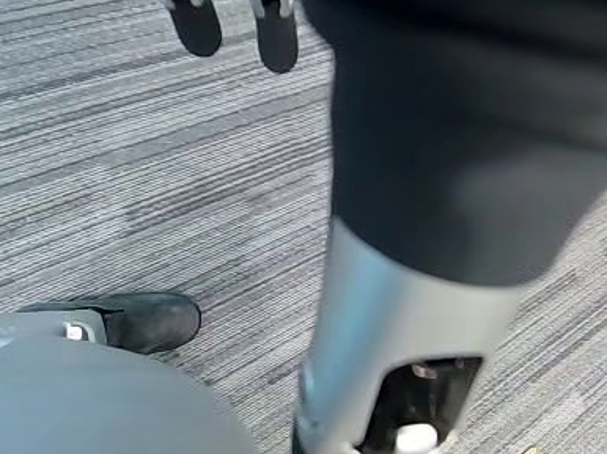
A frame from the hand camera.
* **farther of pixel <32, 69> and pixel <252, 132>:** Pixel <252, 132>.
* **pixel <246, 212> distance from lens:** 588 millimeters.
* **estimated depth of pixel <192, 283>:** 560 millimeters.
* **distance camera to pixel <453, 319>:** 88 millimeters.
* **pixel <546, 33> depth:** 62 millimeters.
* **pixel <96, 190> z-depth:** 531 millimeters.
